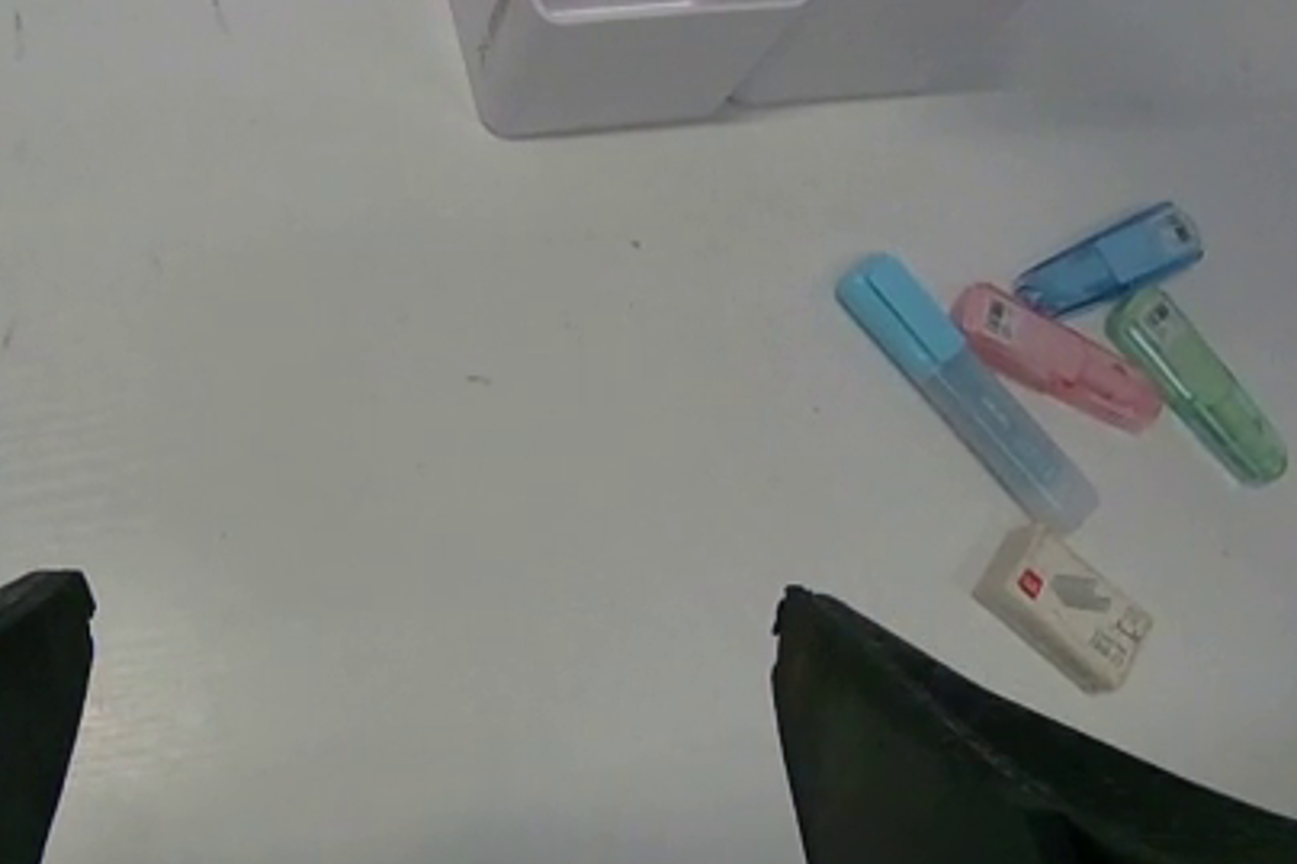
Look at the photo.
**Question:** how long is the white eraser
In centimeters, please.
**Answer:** 5.6 cm

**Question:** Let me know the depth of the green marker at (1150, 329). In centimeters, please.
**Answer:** 45.9 cm

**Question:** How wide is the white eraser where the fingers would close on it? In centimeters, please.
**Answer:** 3.3 cm

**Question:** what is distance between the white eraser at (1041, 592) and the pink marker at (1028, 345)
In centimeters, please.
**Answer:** 9.0 cm

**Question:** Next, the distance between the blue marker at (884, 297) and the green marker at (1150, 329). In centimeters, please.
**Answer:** 11.1 cm

